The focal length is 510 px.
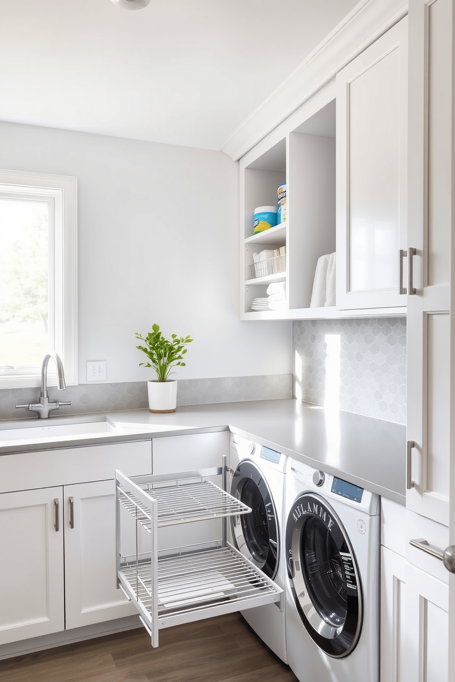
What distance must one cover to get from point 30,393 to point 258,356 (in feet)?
4.29

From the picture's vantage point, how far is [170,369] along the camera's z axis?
2873mm

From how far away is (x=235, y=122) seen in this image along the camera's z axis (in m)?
2.62

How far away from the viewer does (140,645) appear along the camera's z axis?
214cm

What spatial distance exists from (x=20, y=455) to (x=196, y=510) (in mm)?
790

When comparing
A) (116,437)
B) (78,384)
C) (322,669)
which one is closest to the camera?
(322,669)

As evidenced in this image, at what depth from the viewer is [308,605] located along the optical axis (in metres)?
1.72

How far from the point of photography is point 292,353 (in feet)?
10.4

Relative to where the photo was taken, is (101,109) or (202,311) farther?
(202,311)

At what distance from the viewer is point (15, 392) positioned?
8.33 feet

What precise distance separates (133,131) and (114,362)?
1230 mm

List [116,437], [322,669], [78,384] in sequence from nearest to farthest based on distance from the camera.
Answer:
[322,669] → [116,437] → [78,384]

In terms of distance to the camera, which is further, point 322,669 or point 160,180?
point 160,180

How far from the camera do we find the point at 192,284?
2.93 meters

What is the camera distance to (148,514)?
1.51 m

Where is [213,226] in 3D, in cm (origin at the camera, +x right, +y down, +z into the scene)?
(-8, -67, 297)

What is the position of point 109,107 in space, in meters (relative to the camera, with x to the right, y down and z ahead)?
(-0.55, -1.10, 2.39)

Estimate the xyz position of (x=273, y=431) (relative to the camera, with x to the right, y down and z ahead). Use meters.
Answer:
(0.19, 0.38, 2.13)

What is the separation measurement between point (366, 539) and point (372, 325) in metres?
1.20

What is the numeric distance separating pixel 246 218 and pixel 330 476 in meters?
1.78

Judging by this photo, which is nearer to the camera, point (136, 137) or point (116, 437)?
point (116, 437)

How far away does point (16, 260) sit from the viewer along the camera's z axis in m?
2.62

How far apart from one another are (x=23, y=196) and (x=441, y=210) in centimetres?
218
